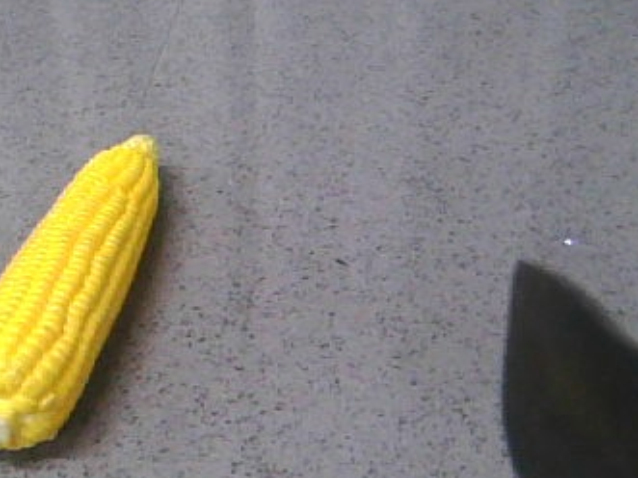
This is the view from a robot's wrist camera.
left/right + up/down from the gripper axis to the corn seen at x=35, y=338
left 7.3 centimeters and down 12.5 centimeters
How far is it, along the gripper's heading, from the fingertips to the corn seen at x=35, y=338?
approximately 19.5 centimeters
